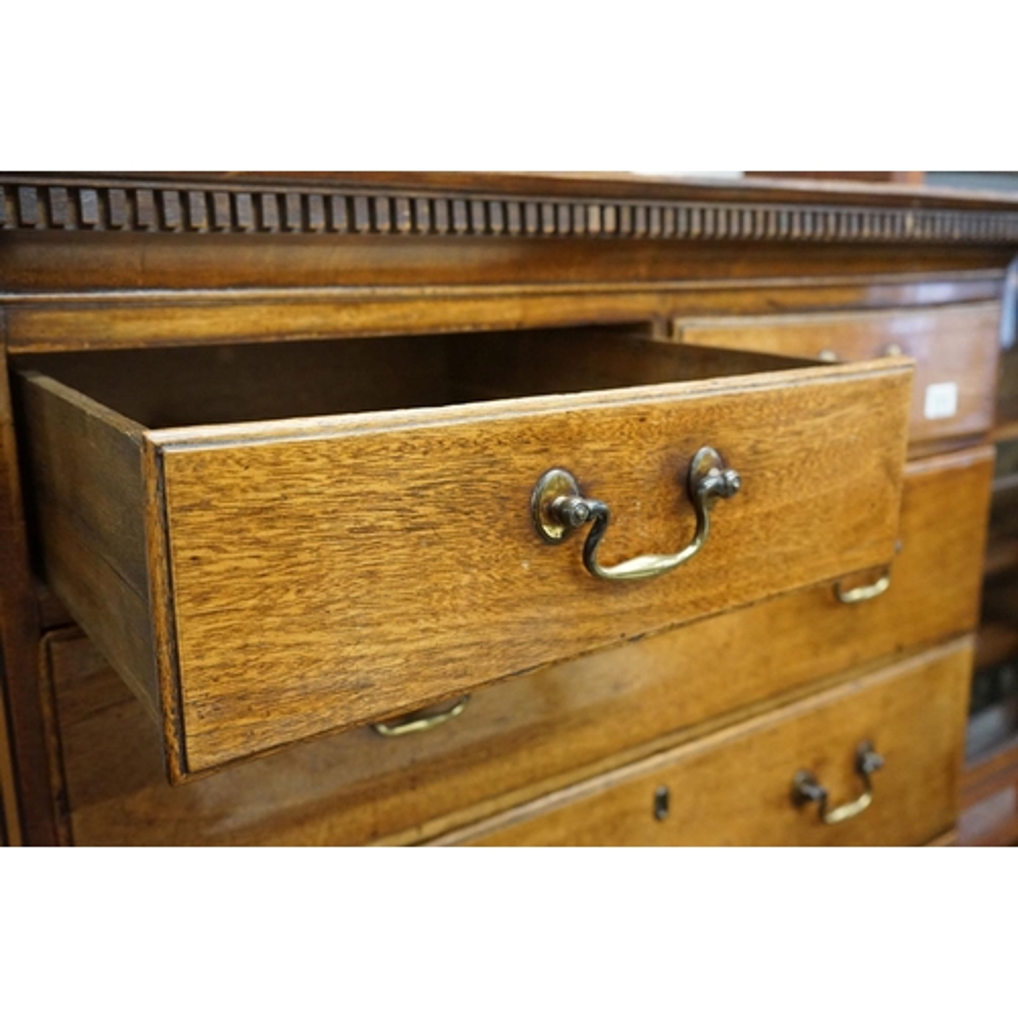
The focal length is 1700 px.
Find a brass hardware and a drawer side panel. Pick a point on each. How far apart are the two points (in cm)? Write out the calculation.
Brass hardware: at (579, 512), depth ≈ 89.4 cm
Drawer side panel: at (90, 520), depth ≈ 89.6 cm
Offset in the image plane ≈ 25.8 cm
Depth offset = 89.6 - 89.4 = 0.2 cm
Distance = sqrt(offset in the image plane^2 + depth offset^2) = sqrt(25.8^2 + 0.2^2) = 25.8 cm
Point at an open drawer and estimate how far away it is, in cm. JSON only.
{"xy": [430, 512], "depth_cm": 86.9}
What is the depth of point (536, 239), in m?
1.15
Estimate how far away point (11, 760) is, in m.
1.04
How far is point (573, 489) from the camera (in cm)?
90.7
